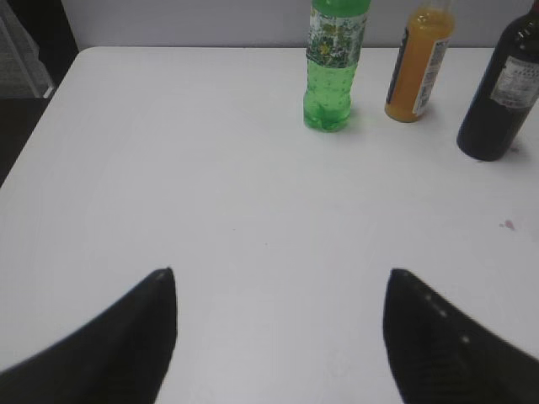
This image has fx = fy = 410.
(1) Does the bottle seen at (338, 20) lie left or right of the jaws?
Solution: right
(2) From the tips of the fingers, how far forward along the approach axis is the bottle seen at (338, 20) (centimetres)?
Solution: about 36.4 centimeters
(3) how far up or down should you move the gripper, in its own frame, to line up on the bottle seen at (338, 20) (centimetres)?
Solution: 8.6 centimeters up
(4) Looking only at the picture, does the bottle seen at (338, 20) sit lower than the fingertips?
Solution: no
